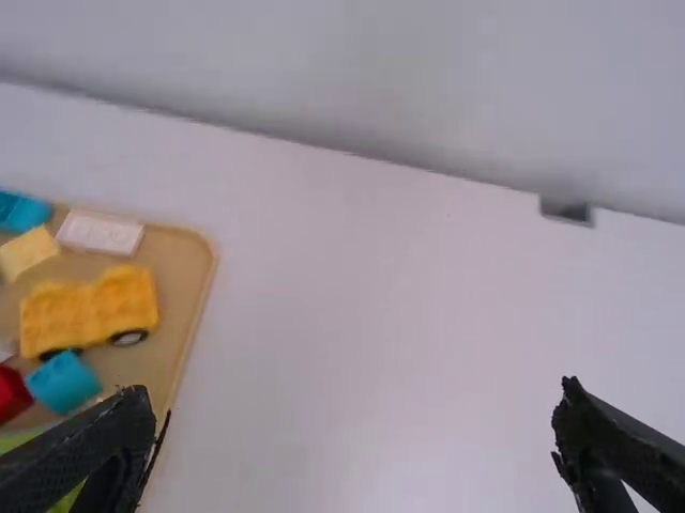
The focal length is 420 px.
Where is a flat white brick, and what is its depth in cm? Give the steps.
Pixel: (100, 232)
Edge pixels: (62, 225), (141, 240)
Size in the image = sqrt((141 - 62)^2 + (240 - 225)^2) = 80 px
Actual size: about 6.8 cm
Distance = focal length * actual size / size in the image = 420 * 6.8 / 80 = 35.7 cm
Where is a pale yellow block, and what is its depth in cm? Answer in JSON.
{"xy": [27, 253], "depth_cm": 33.4}
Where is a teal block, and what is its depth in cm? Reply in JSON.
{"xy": [64, 382], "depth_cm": 29.2}
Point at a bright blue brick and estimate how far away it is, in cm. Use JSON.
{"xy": [20, 212], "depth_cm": 34.9}
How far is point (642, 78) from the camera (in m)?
0.359
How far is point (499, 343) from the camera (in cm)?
39.0
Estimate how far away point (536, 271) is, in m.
0.431
